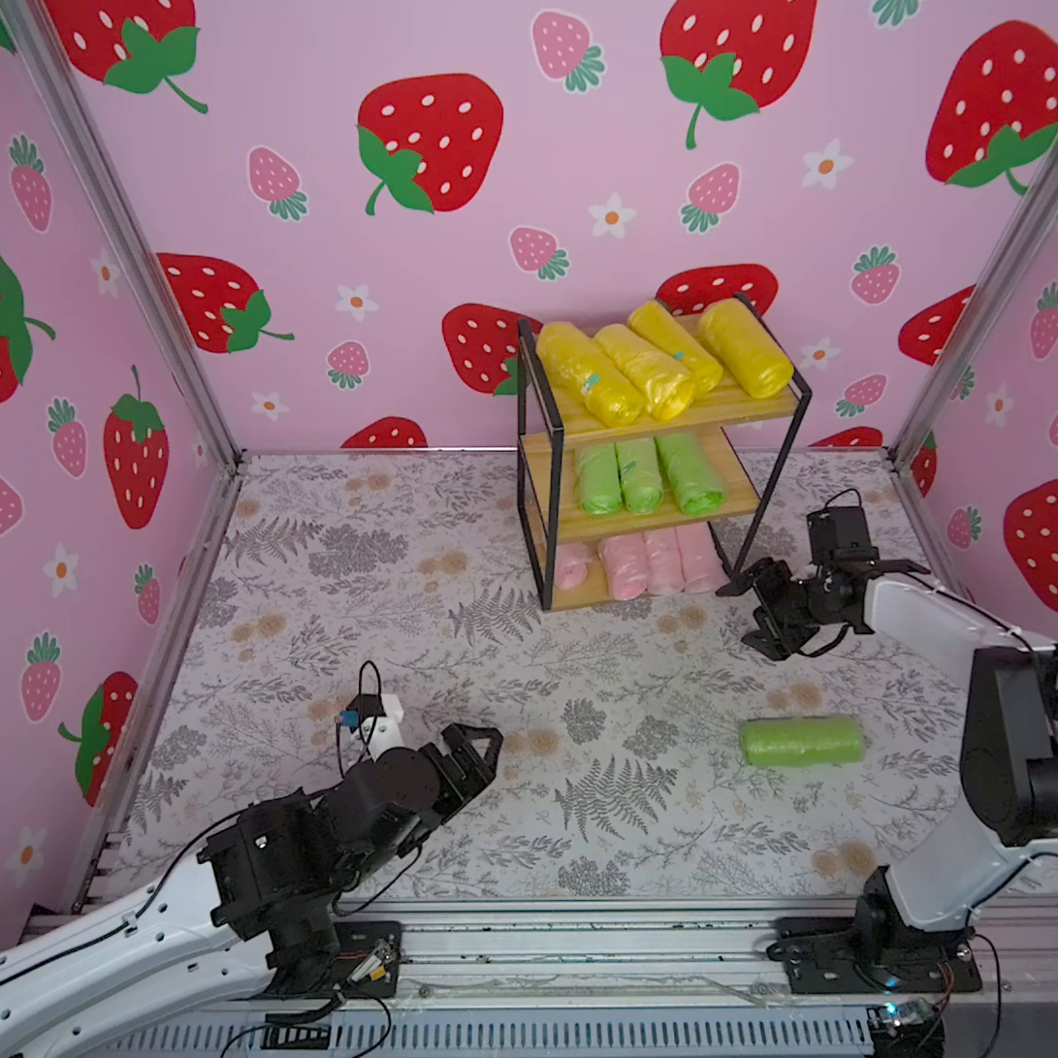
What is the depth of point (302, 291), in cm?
103.1
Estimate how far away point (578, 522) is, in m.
0.914
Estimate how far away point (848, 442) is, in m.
1.257
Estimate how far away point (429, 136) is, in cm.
87.7
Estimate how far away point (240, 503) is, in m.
1.168
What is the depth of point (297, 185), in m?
0.919
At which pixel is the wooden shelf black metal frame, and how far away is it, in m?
(652, 510), 0.914 m
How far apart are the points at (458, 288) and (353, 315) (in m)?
0.166
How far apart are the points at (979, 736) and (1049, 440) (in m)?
0.603
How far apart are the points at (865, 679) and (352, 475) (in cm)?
85.0
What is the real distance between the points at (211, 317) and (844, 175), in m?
0.905
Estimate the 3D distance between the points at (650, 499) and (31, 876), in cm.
82.6
